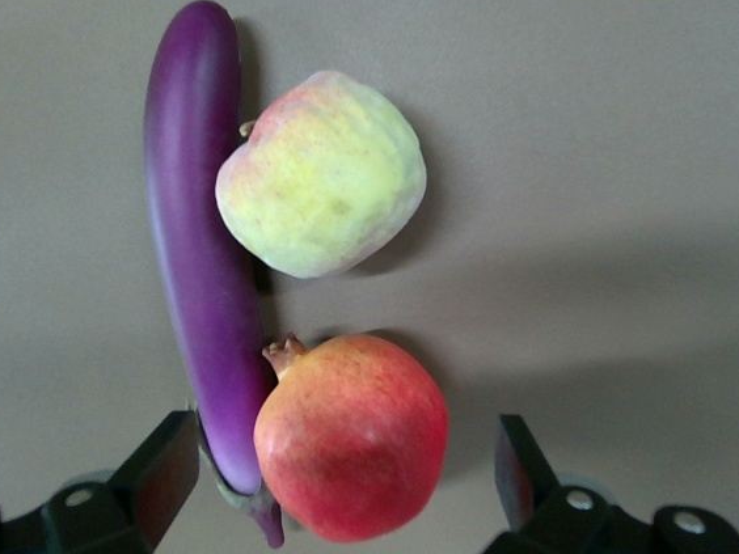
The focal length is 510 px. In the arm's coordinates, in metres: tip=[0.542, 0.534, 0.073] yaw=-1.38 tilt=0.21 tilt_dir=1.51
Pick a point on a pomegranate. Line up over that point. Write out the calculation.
Pomegranate: at (353, 438)
Where the gripper would land: (360, 411)
Gap right in the image: about -0.003 m
Gap up in the image: about -0.009 m
Image right, in the arm's axes = (cos(yaw), sin(yaw)) = (cos(-1.38), sin(-1.38)) = (0.190, -0.982)
Image up, in the arm's axes = (-sin(yaw), cos(yaw)) = (0.982, 0.190)
Move = gap right * image right + gap up * image up = -0.003 * (0.190, -0.982) + (-0.009) * (0.982, 0.190) = (-0.009, 0.001) m
Target = tip + move = (0.542, 0.534) + (-0.009, 0.001) = (0.533, 0.535) m
Distance to move = sqrt((-0.009)^2 + 0.001^2) = 0.009 m
Lined up before the move (within 0.02 m)? 0.009 < 0.02, so yes
